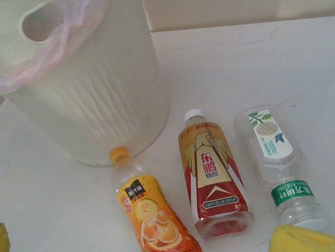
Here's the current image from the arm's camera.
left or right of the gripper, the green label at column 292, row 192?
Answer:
Right, I think.
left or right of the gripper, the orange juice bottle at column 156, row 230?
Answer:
Right, I think.
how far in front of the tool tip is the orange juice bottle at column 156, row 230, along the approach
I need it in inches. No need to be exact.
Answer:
Close to 6 in.
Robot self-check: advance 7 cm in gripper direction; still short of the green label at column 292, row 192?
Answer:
Yes.
